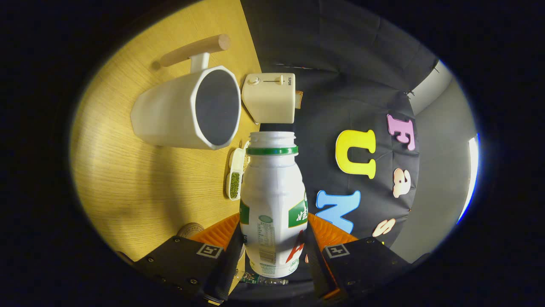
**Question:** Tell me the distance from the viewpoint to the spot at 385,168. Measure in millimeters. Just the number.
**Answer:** 698

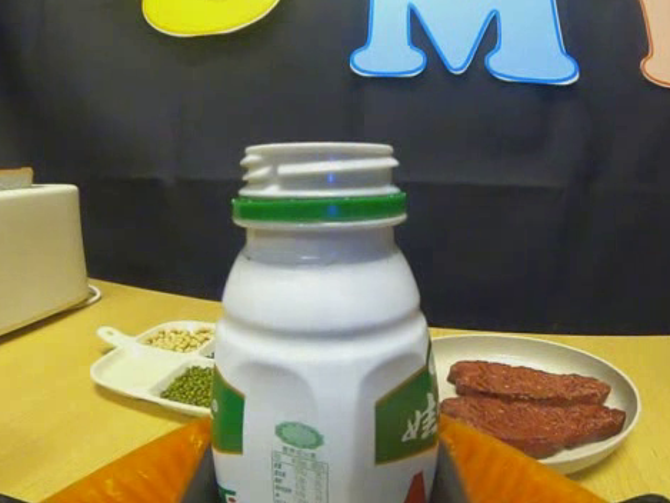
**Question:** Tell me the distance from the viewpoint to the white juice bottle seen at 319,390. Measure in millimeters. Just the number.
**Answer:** 89

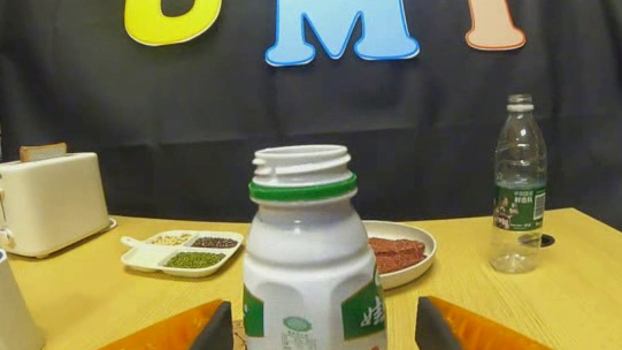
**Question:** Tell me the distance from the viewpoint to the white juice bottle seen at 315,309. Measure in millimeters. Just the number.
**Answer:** 125

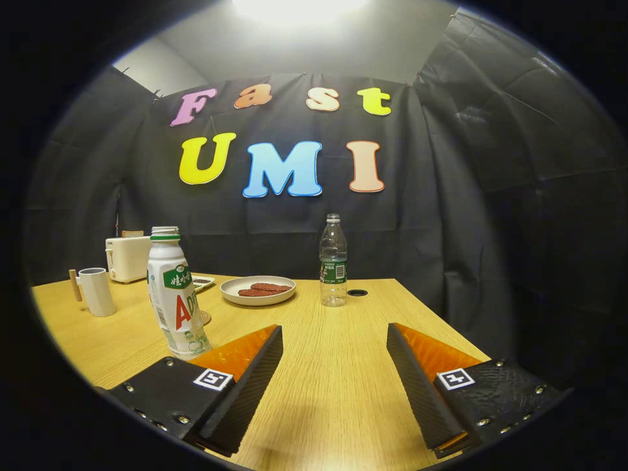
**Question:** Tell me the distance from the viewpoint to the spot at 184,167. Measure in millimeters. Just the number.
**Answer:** 910

